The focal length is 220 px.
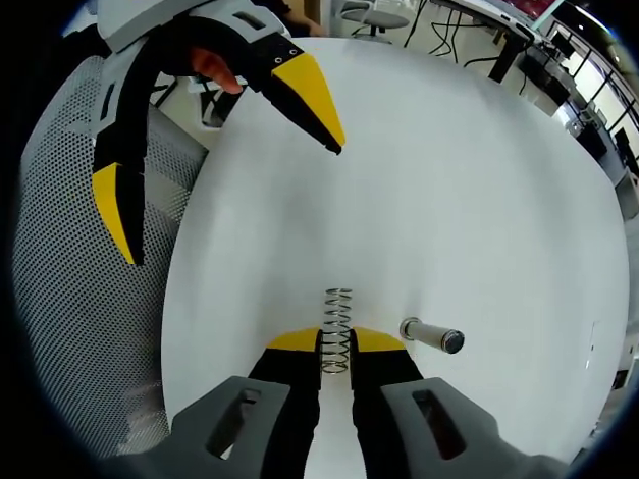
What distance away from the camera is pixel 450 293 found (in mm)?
134

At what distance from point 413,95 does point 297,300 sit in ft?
0.819

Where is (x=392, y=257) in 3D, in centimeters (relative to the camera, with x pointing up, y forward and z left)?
(-1.3, 14.4, -5.1)

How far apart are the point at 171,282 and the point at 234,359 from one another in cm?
8.1

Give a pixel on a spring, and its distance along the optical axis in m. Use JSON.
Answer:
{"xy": [338, 319], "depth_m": 0.134}

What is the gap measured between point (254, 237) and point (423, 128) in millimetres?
188

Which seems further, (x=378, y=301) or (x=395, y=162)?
(x=395, y=162)

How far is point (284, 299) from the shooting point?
0.140 meters

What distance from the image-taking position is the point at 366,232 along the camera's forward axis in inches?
5.92

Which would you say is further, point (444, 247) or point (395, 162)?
point (395, 162)

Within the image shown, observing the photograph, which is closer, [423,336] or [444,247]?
[423,336]

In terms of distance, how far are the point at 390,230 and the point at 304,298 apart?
0.252 feet

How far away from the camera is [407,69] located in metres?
0.214

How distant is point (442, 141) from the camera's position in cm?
17.3

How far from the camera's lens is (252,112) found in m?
0.193

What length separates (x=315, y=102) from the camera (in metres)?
0.080

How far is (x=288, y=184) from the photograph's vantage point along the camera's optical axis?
0.164 metres

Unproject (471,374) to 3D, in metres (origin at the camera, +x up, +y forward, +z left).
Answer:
(-0.108, 0.113, -0.118)
